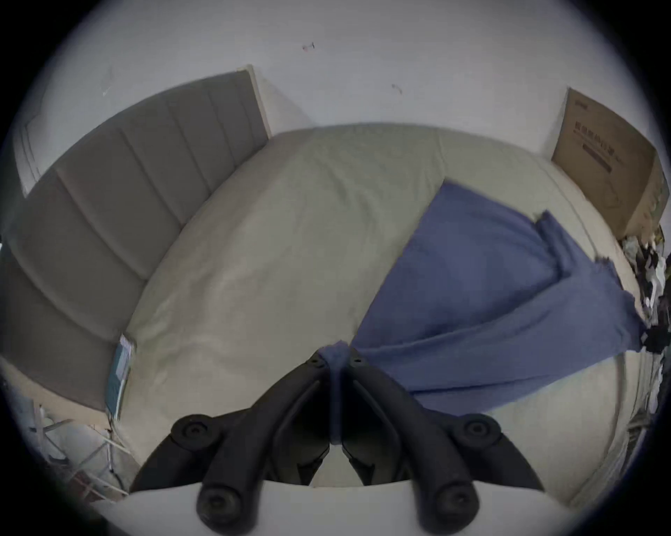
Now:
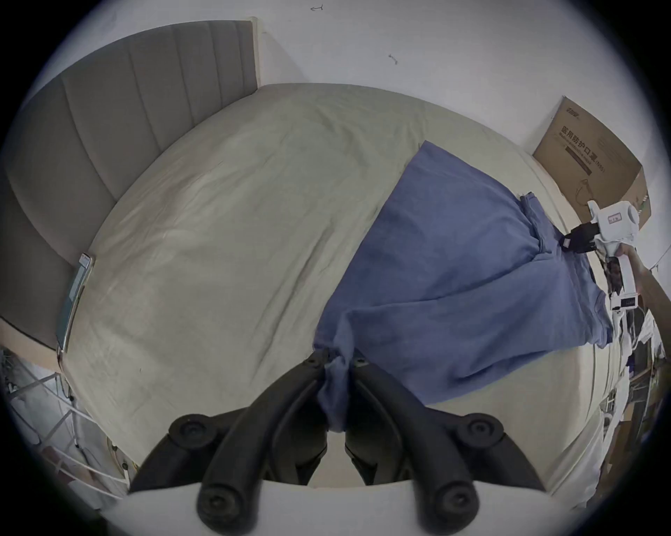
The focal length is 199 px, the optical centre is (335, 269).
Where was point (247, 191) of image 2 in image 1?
[271, 295]
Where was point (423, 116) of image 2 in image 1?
[439, 153]
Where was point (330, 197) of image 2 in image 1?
[352, 301]
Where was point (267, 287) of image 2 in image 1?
hidden
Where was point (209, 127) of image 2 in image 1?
[226, 198]
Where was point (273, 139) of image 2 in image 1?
[289, 219]
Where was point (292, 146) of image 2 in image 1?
[309, 230]
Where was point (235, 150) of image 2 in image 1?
[253, 237]
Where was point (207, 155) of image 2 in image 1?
[227, 240]
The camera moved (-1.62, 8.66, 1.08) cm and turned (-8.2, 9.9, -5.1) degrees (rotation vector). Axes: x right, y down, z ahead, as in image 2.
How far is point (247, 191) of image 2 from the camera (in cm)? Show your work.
Same point in image 1: (271, 295)
Lens distortion: too large to triangulate
Depth by eye ≈ 21.8 cm
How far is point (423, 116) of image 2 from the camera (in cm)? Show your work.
Same point in image 1: (439, 153)
Lens distortion: too large to triangulate
Depth by eye ≈ 44.5 cm
